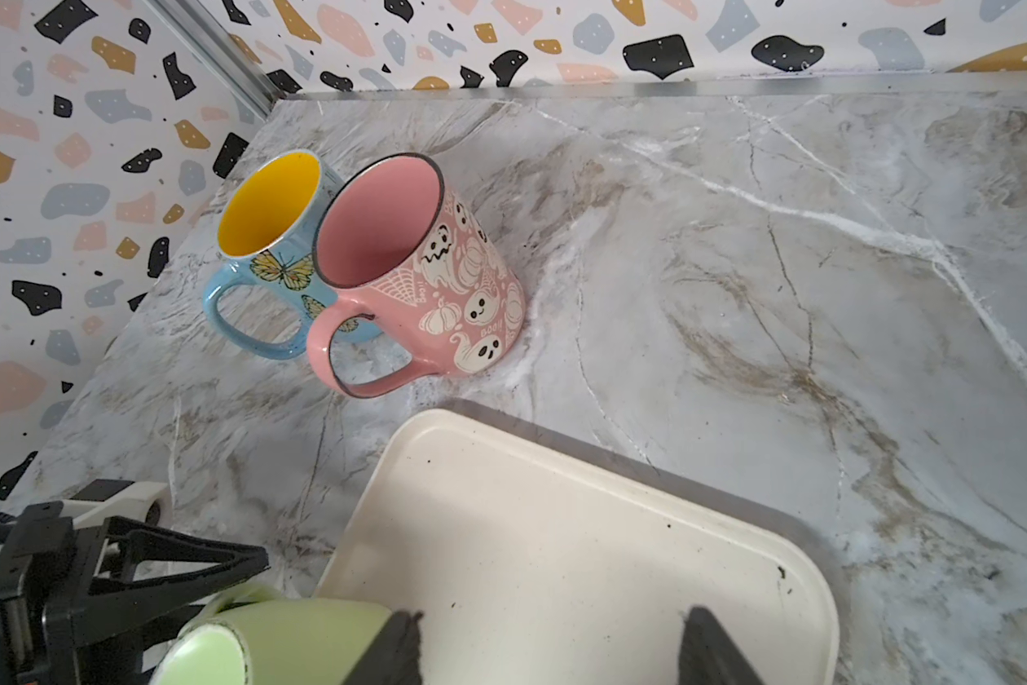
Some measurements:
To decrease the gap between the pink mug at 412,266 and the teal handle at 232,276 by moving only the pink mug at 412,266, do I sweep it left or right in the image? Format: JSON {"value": "left"}
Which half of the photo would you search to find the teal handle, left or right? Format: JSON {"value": "left"}
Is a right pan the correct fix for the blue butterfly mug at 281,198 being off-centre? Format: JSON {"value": "no"}
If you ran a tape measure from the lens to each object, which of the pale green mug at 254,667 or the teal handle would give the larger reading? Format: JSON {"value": "the teal handle"}
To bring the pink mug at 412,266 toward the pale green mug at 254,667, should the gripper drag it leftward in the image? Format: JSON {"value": "yes"}
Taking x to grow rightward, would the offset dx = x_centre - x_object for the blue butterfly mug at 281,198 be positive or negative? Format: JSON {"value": "positive"}
